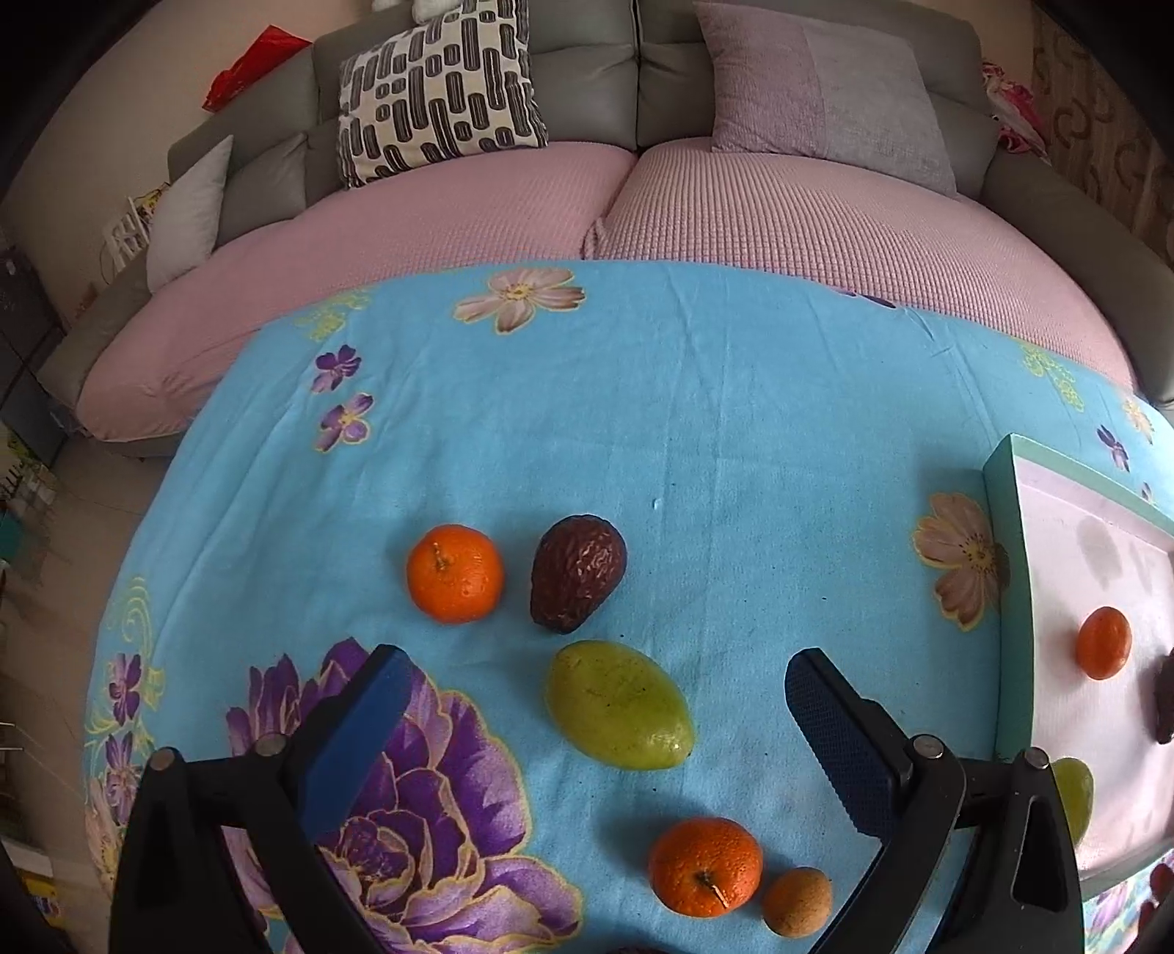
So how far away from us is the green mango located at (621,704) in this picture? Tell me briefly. The camera is 124 mm from the green mango located at (621,704).
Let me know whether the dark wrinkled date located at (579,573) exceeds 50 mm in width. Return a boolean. False
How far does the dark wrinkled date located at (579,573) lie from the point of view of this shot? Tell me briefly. Maybe 154 mm.
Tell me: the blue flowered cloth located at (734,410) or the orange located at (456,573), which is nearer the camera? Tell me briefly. The orange, it seems.
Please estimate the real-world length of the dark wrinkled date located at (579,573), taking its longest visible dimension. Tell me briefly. My estimate is 45 mm.
